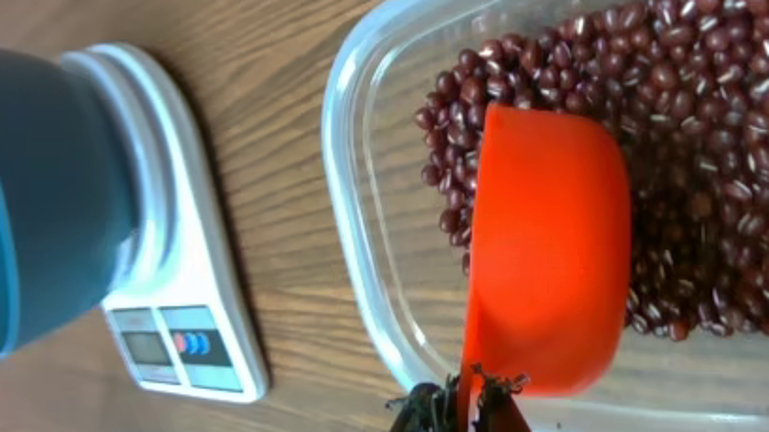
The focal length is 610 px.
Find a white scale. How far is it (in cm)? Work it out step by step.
Position in the image: (177, 318)
Endpoints: (102, 45), (200, 396)
Size in pixels = sqrt((200 - 102)^2 + (396 - 45)^2) = 364 px
True size ≈ 21.5 cm
Depth = focal length * true size / size in pixels = 610 * 21.5 / 364 = 36.0 cm
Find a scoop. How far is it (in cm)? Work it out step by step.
Position in the image: (549, 260)
Endpoints: (540, 395), (560, 116)
Size in pixels = sqrt((560 - 540)^2 + (395 - 116)^2) = 280 px
True size ≈ 5.8 cm
Depth = focal length * true size / size in pixels = 610 * 5.8 / 280 = 12.6 cm
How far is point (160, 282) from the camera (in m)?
0.350
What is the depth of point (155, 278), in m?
0.347
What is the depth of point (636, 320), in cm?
17.1
